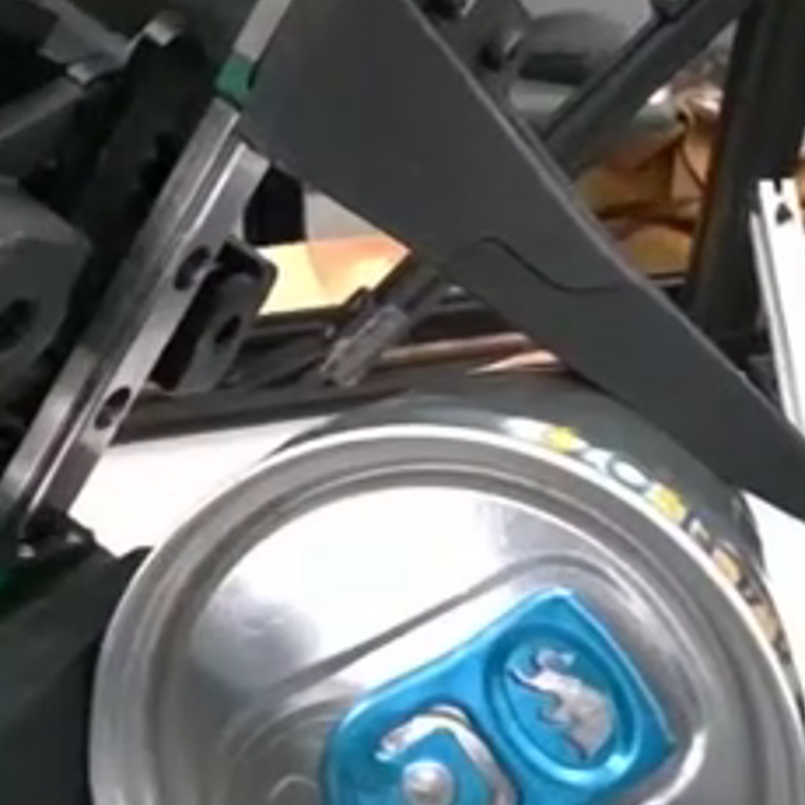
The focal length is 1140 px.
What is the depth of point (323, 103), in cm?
11.2
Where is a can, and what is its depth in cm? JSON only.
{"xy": [453, 799], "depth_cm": 8.3}
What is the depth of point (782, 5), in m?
0.508
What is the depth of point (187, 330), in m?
0.140
